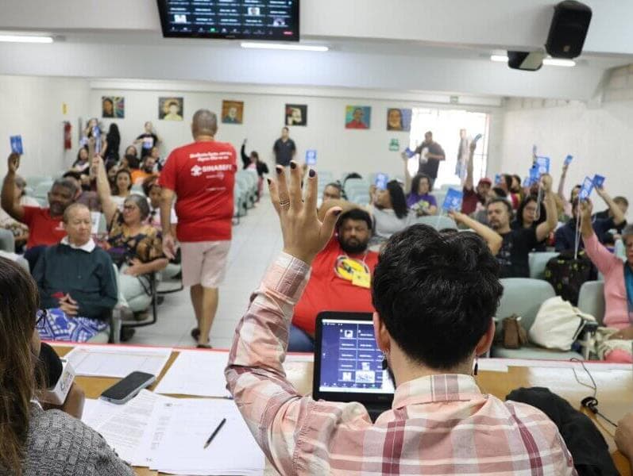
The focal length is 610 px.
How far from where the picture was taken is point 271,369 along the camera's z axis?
1056 millimetres

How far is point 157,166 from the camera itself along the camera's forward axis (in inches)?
501

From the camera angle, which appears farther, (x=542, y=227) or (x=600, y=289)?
(x=542, y=227)

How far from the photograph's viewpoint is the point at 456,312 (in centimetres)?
90

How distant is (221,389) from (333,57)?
6.53m

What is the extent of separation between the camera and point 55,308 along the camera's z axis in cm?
321

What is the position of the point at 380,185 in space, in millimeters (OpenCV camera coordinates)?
(729, -598, 6855)

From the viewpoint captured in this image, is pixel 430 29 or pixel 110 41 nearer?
pixel 430 29

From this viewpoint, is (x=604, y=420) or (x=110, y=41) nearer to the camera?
(x=604, y=420)

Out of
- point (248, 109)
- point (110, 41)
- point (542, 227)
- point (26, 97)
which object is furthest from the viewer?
point (248, 109)

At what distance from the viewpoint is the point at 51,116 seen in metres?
13.2

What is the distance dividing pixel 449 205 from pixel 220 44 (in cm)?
455

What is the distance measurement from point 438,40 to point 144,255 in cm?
247

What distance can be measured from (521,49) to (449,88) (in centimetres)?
440

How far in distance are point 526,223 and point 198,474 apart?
165 inches

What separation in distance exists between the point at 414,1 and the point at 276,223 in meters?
7.37

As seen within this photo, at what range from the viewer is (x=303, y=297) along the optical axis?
2.92 meters

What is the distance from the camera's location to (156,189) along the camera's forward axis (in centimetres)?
604

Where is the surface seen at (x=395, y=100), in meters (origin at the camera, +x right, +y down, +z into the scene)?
(2.08, -3.61, 15.84)

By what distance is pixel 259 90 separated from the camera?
52.1ft

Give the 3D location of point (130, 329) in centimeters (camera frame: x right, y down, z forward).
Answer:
(-136, 67, 443)

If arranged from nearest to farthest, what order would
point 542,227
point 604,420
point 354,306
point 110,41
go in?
point 604,420 < point 354,306 < point 542,227 < point 110,41

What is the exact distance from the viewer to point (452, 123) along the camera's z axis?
16266 millimetres
